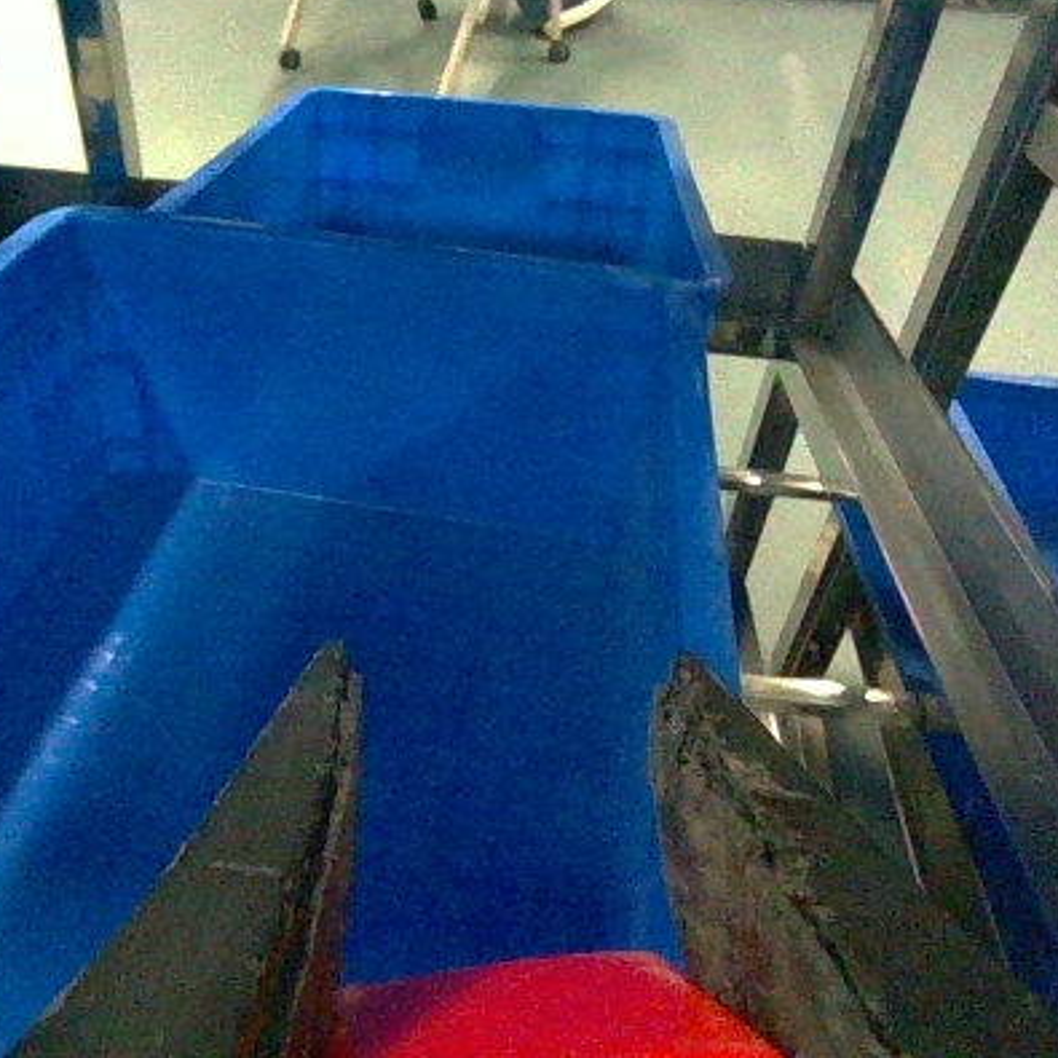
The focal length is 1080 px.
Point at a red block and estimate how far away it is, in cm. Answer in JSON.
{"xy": [537, 1011], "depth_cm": 7.2}
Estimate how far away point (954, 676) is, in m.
0.570
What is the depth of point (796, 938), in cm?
7.0
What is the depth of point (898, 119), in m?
0.863
